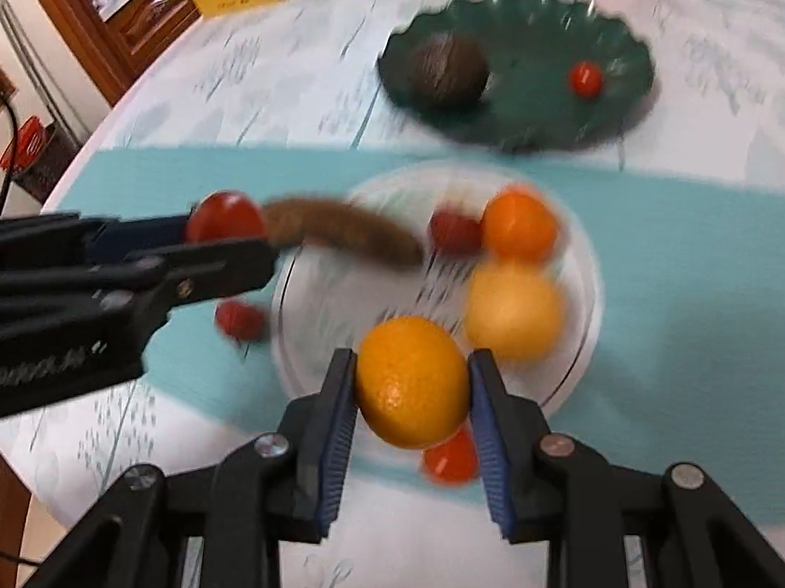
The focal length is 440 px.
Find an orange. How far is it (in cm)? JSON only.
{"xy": [412, 386], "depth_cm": 10.4}
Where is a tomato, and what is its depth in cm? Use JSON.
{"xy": [227, 213], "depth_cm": 14.9}
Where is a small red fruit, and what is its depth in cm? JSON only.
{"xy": [235, 317], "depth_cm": 25.2}
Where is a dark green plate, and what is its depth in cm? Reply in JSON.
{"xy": [532, 40], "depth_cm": 38.1}
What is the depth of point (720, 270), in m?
0.228
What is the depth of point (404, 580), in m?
0.175
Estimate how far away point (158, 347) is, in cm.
28.2
